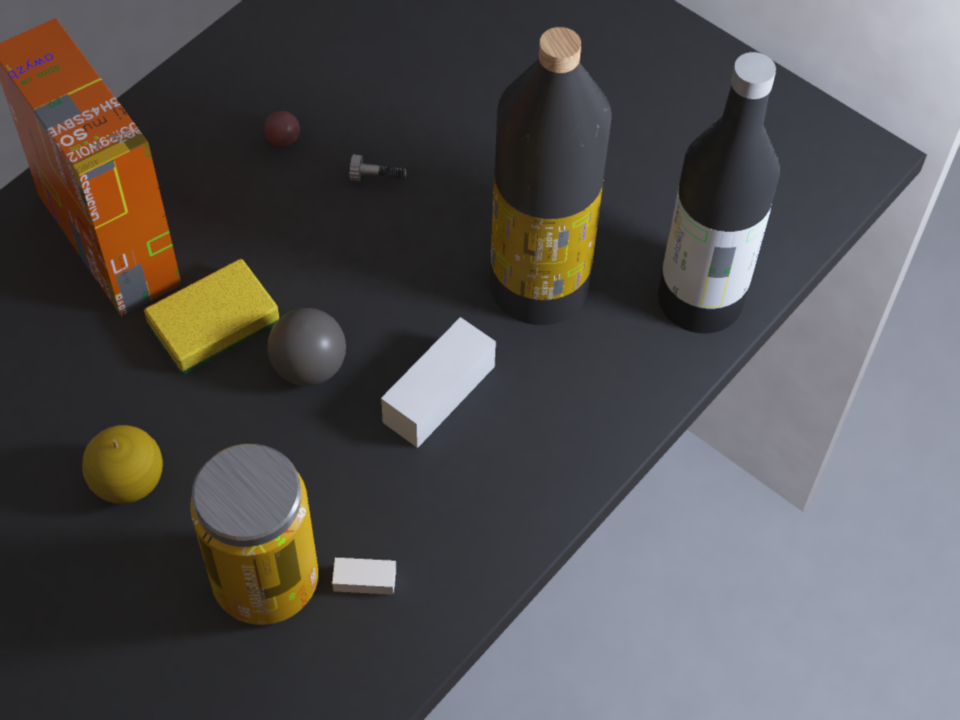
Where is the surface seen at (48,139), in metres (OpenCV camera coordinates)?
(-0.342, -0.175, 1.322)

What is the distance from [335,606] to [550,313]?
0.319 meters

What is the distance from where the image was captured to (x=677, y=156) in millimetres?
1557

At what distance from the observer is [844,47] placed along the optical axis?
1.596m

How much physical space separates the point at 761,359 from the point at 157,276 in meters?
0.887

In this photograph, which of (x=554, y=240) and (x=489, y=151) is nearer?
(x=554, y=240)

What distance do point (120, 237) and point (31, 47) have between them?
0.168m

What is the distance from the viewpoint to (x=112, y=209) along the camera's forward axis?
1.336 meters

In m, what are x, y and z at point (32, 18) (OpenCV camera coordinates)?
(-0.721, -0.550, 2.686)

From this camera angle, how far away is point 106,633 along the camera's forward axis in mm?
1297

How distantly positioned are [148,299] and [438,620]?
392 mm

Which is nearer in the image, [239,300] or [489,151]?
[239,300]

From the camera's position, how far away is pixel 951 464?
2.289 metres

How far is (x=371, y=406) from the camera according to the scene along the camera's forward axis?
1409 millimetres

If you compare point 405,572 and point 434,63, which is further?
point 434,63

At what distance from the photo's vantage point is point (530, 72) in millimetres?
1243

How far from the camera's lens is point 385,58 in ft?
5.294
